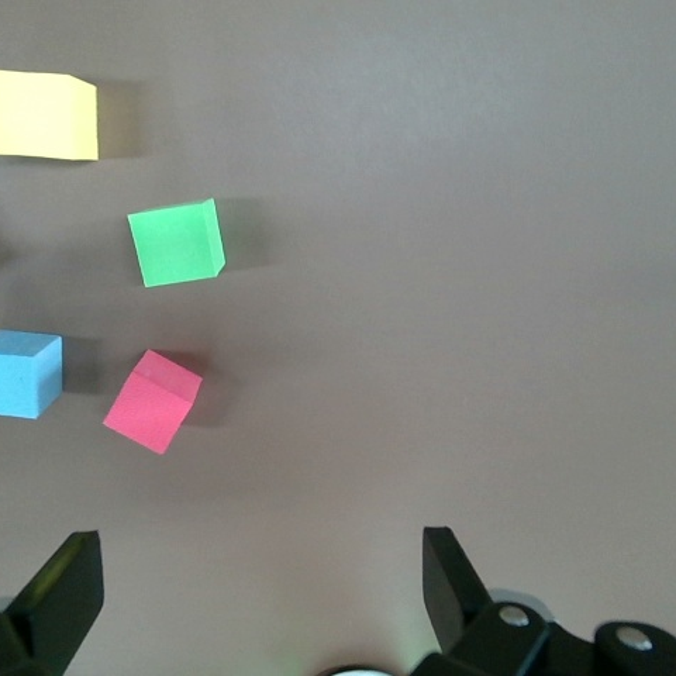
(1) Up-down offset from the TCP line to the green cube near column 176, row 241, per the wrist camera? I need it in mm. Spell it out.
Solution: One hundred seven millimetres up
(2) Which direction, left or right, aligns the end effector with the red block near column 152, row 402?
Solution: Left
(3) Camera view: the green cube near column 176, row 241 left or right of the gripper?
Solution: Left
